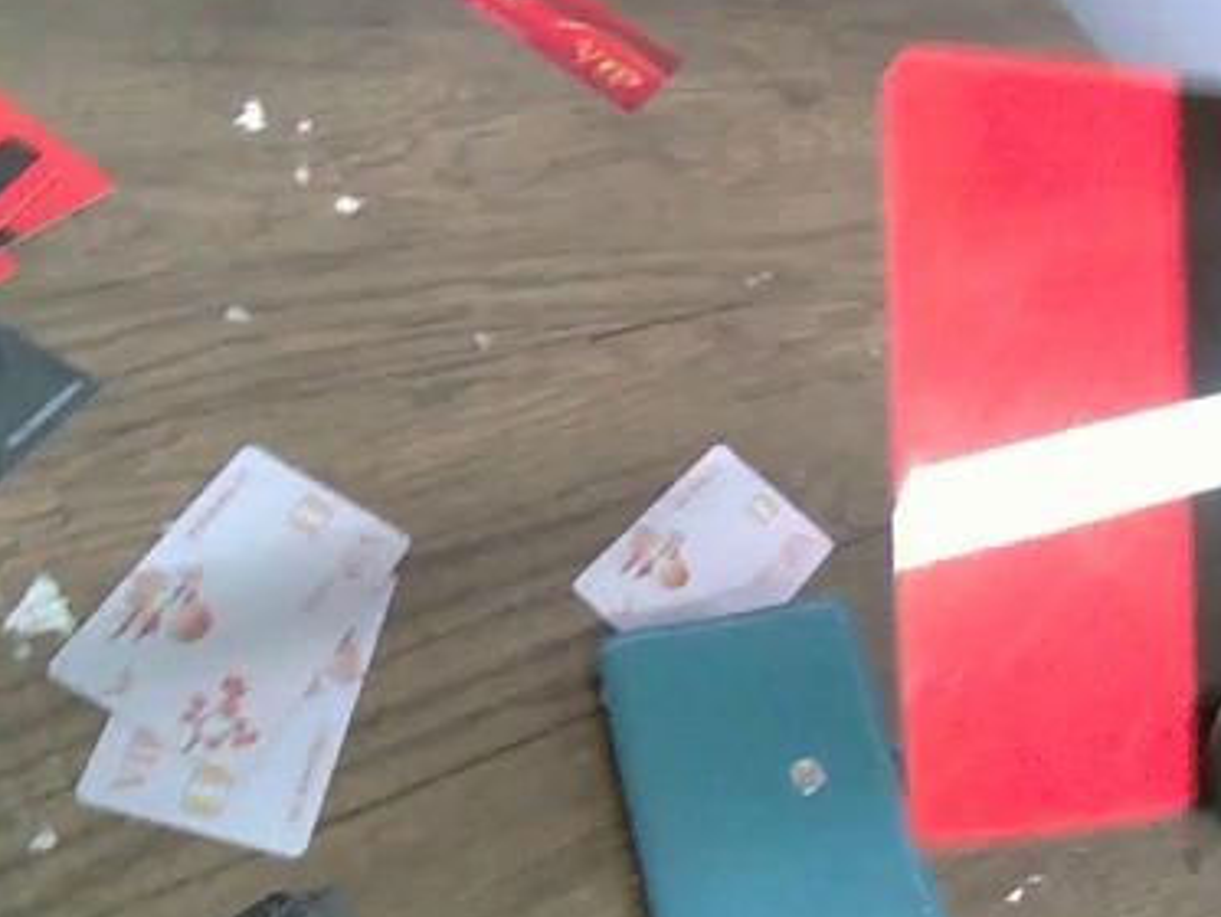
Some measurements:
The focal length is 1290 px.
Q: Which is horizontally closer to the left edge of the image, the blue VIP card at <783, 872> or the white VIP card at <201, 653>? Format: JSON
A: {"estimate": "the white VIP card"}
Q: Is the strip of image to the left of the white VIP card at <201, 653> wider than the strip to its right? Format: JSON
A: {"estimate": "no"}
Q: Suppose the image is a map with north at the bottom. Is the white VIP card at <201, 653> north of the blue VIP card at <783, 872>? Format: JSON
A: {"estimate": "no"}
